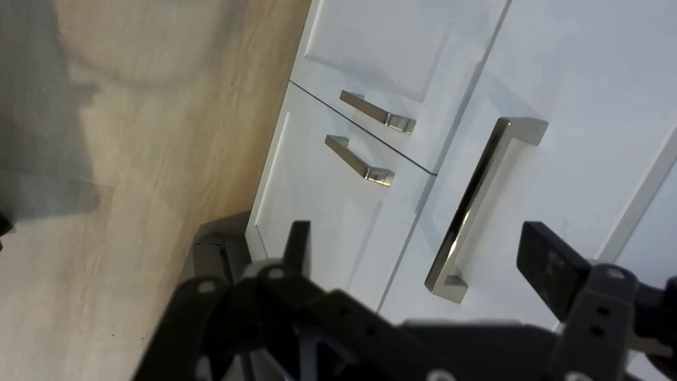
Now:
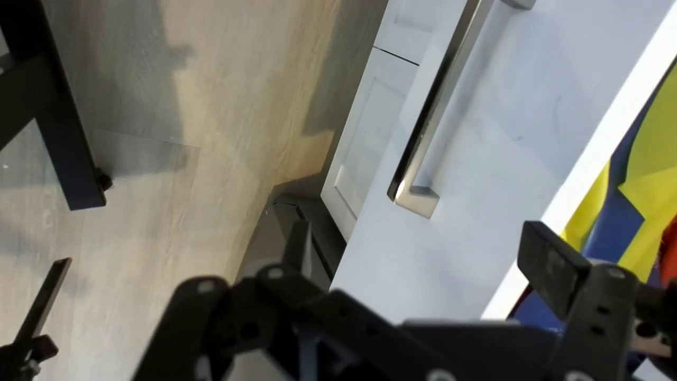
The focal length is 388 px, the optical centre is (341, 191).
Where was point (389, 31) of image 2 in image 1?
[300, 66]
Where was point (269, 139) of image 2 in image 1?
[191, 177]
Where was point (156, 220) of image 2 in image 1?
[67, 265]
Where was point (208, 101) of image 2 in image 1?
[120, 138]
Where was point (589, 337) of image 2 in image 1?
on the gripper
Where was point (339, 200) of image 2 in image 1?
[258, 239]
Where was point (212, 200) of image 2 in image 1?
[131, 241]
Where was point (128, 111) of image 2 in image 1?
[29, 150]
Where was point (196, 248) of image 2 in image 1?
[116, 294]
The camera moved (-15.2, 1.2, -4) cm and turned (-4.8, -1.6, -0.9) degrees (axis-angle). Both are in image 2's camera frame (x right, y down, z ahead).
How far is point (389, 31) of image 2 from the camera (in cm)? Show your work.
In image 1: (300, 66)
Lens distortion: small
Corrected for the turn = (300, 66) rotated by (4.8, 1.6, 0.9) degrees = (312, 29)
Shift in x = 312 - 389 = -77 px
Pixels from centre = 312 - 341 = -29 px
Depth = (focal length * move right - pixels from centre * move ahead) / shift = (388 * (-15.2) - (-29) * (-4)) / (-77) = (-5897.6 - 116) / (-77) = -6013.6 / (-77) = 78.1 cm
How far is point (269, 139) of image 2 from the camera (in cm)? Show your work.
In image 1: (191, 177)
Lens distortion: small
Corrected for the turn = (191, 177) rotated by (4.8, 1.6, 0.9) degrees = (203, 142)
Shift in x = 203 - 269 = -66 px
Pixels from centre = 203 - 341 = -138 px
Depth = (focal length * move right - pixels from centre * move ahead) / shift = (388 * (-15.2) - (-138) * (-4)) / (-66) = (-5897.6 - 552) / (-66) = -6449.6 / (-66) = 97.7 cm
